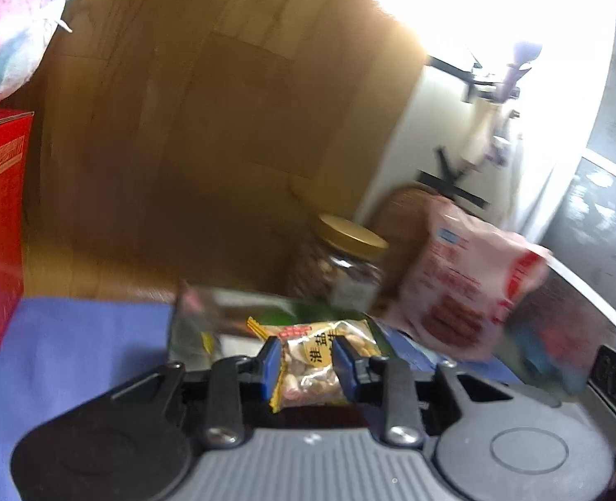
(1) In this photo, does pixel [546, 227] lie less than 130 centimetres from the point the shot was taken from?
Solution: yep
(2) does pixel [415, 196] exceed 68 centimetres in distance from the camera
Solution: nope
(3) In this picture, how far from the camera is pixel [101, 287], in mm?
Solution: 296 millimetres.
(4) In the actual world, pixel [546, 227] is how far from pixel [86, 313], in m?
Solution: approx 0.845 metres
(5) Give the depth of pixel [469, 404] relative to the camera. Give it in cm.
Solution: It's about 6.1 centimetres away.
